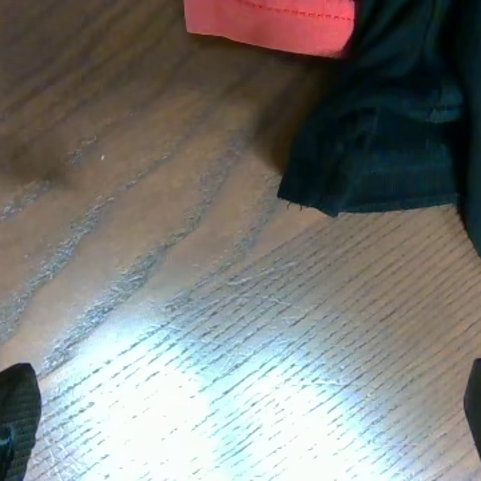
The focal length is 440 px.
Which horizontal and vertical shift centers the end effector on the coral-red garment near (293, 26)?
0.014 m to the right, 0.076 m up

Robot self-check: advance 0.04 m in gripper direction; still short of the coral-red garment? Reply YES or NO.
YES

